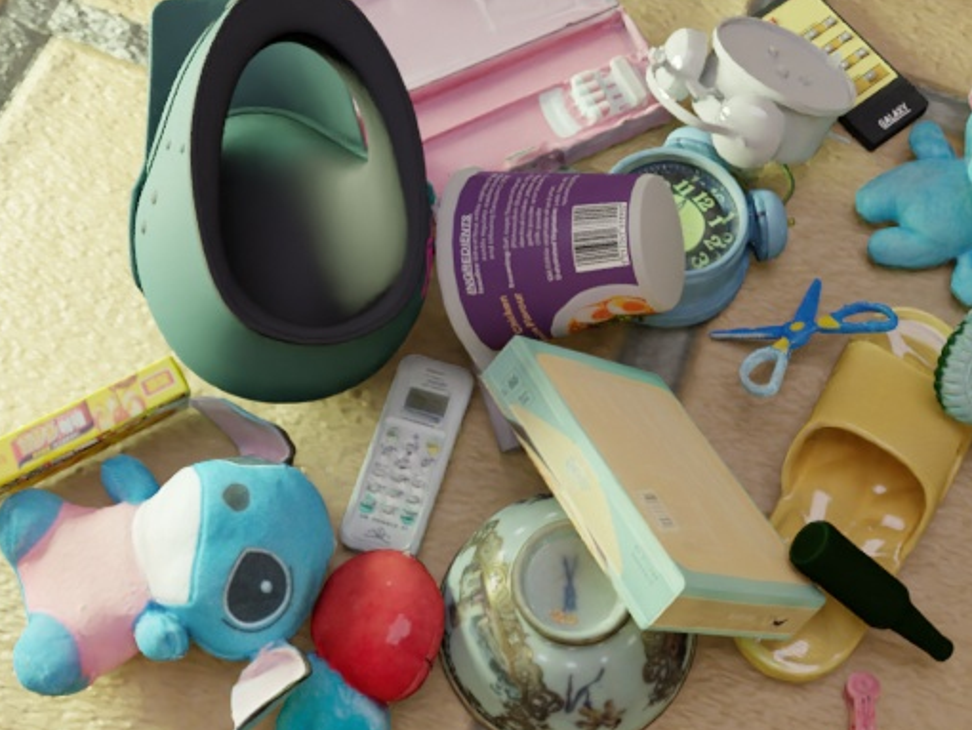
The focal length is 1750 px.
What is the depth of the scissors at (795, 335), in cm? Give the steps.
Opposite edges: (740, 385), (887, 305)
True span across the line of sight ≈ 10.8 cm
Span in the image = sqrt((887 - 740)^2 + (385 - 305)^2) = 167 px
Depth = focal length * true span / span in the image = 1750 * 10.8 / 167 = 113.2 cm
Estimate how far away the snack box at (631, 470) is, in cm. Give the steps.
Opposite edges: (527, 337), (757, 639)
True span across the line of sight ≈ 22.0 cm
Span in the image = sqrt((757 - 527)^2 + (639 - 337)^2) = 380 px
Depth = focal length * true span / span in the image = 1750 * 22.0 / 380 = 101.3 cm
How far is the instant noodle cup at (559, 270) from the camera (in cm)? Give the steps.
Opposite edges: (435, 267), (685, 267)
True span across the line of sight ≈ 15.2 cm
Span in the image = 685 - 435 = 250 px
Depth = focal length * true span / span in the image = 1750 * 15.2 / 250 = 106.4 cm
